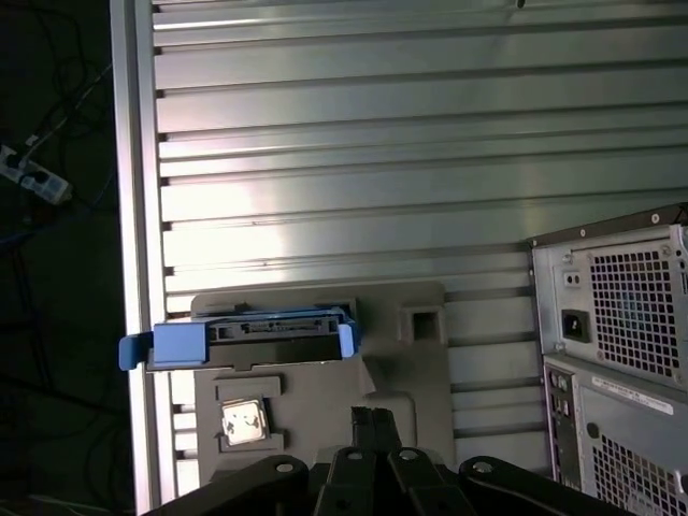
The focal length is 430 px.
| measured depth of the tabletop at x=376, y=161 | 379 mm |
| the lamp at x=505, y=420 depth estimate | not in frame |
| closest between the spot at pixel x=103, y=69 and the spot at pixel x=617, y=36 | the spot at pixel x=617, y=36 |
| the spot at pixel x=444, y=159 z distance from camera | 381 mm |
